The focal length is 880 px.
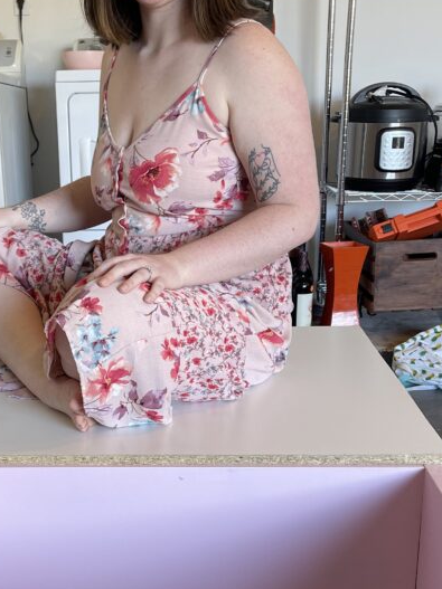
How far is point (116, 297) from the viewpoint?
1.18 metres

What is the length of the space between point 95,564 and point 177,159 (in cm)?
64

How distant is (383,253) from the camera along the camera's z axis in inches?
120

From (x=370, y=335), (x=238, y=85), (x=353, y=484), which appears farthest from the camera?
(x=370, y=335)

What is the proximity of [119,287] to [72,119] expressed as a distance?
2302 millimetres

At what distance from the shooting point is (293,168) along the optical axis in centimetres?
138

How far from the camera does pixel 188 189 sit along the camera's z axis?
142cm

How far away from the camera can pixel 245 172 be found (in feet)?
4.67

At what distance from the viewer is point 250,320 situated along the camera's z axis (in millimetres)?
1412

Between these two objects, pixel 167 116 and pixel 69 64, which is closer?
pixel 167 116

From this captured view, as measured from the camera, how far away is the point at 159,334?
122 cm

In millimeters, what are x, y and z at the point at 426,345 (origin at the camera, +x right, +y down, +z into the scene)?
(638, 164, 2802)

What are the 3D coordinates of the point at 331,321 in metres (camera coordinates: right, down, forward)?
(0.38, 0.10, 3.11)

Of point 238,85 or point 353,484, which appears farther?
point 238,85

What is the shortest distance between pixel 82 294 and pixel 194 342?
185mm

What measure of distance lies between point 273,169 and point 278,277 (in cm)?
22

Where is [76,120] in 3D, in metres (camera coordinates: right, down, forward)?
(-0.54, -0.65, 3.36)

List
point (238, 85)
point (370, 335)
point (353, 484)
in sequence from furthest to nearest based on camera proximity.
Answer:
point (370, 335) → point (238, 85) → point (353, 484)

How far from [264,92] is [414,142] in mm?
1937

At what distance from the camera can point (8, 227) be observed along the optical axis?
1.54 meters

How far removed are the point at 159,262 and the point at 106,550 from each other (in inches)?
16.0

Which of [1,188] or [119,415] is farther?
[1,188]

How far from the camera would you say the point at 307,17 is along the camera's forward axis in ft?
11.5
